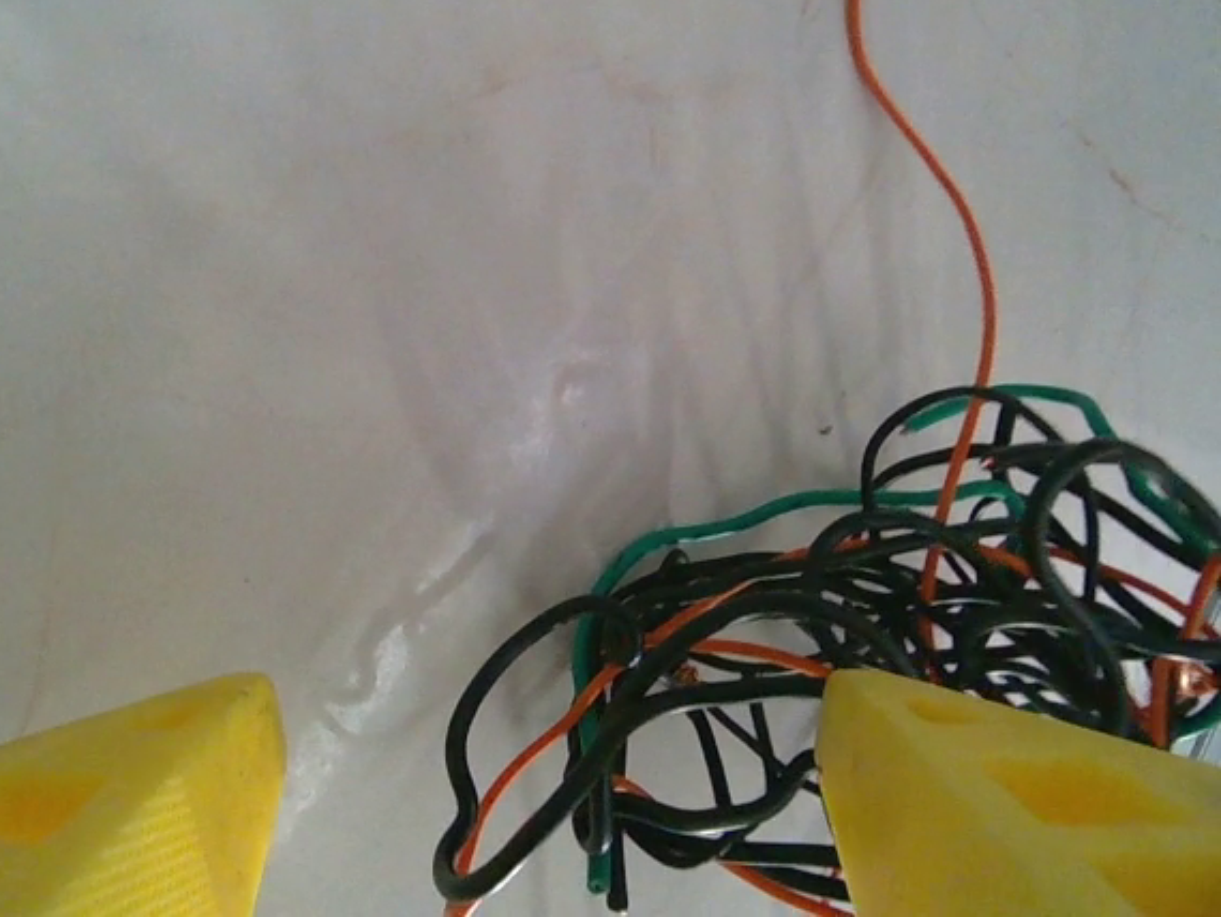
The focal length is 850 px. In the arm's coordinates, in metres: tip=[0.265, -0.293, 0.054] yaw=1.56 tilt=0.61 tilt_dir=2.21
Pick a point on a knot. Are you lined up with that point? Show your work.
Knot: pixel (857, 620)
Where the gripper would land if lowered straight down: (430, 617)
Error right in the picture ≈ 0.051 m
Error up in the picture ≈ 0.002 m
Picture right, in the arm's axes = (cos(yaw), sin(yaw)) = (cos(1.56), sin(1.56)) = (0.011, 1.000)
Picture up, in the arm's axes = (-sin(yaw), cos(yaw)) = (-1.000, 0.011)
Move = error right × picture right + error up × picture up = 0.051 × (0.011, 1.000) + 0.002 × (-1.000, 0.011) = (-0.001, 0.051) m
New position = tip + move = (0.265, -0.293) + (-0.001, 0.051) = (0.264, -0.242) m
Length of the move = √((-0.001)² + 0.051²) = 0.051 m
Lined up (within 0.02 m)? 0.051 ≥ 0.02, so no
